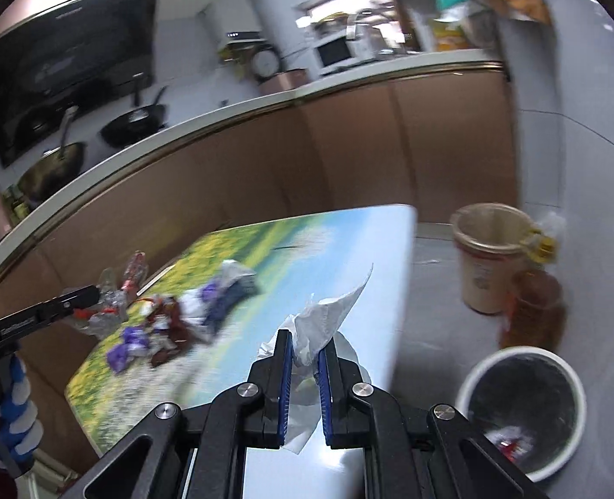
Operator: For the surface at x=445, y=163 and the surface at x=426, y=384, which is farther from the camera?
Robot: the surface at x=445, y=163
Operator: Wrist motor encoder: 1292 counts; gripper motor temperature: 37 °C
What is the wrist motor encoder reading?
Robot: The wrist motor encoder reads 1292 counts.
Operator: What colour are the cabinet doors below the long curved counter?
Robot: The cabinet doors are brown.
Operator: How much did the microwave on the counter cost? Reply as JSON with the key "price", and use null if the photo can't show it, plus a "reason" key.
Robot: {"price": null, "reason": "The photo does not show what the microwave cost."}
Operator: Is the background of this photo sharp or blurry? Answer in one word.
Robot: Blurry
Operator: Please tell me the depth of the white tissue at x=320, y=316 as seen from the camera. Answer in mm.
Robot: 105 millimeters
